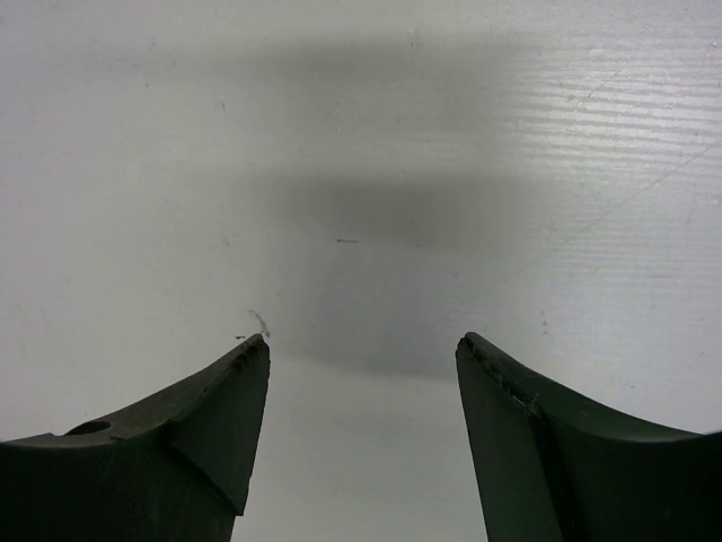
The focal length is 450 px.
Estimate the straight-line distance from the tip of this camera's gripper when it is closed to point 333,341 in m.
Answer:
0.079

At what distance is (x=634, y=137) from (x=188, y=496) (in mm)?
181

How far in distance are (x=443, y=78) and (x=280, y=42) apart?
69 millimetres

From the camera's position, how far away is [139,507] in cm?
6.4

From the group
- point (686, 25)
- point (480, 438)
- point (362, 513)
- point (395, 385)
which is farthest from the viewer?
point (362, 513)

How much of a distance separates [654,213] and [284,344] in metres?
0.178

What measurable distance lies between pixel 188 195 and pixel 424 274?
12.1cm

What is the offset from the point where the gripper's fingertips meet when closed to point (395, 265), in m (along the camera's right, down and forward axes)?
(0.015, -0.027, 0.055)

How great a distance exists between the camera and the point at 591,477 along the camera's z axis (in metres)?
0.061

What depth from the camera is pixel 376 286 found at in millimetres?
210

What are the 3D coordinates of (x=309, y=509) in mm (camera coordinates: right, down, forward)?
(-35, 145, 271)

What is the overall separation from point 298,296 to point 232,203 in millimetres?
55

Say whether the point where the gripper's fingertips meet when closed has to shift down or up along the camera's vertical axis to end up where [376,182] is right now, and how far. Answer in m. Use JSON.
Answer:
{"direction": "up", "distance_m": 0.063}

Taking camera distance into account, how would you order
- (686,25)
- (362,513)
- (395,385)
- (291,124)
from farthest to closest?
(362,513) → (395,385) → (291,124) → (686,25)

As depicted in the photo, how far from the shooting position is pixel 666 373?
0.190 m

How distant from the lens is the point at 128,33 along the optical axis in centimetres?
19.6

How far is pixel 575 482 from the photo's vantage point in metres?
0.065

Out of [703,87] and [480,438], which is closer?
[480,438]

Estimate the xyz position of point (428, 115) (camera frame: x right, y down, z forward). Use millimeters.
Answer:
(25, -64, 179)

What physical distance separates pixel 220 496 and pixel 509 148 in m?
0.154

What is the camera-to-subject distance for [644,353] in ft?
0.624

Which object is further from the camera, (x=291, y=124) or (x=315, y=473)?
(x=315, y=473)

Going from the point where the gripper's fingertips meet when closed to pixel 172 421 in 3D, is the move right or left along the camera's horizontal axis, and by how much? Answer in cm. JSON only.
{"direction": "left", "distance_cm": 3.2}

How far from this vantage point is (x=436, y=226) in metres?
0.193

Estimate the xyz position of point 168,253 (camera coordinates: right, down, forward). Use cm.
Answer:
(-10.4, -1.1, 23.2)

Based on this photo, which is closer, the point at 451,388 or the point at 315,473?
the point at 451,388

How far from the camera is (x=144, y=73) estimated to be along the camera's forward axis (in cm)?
20.1
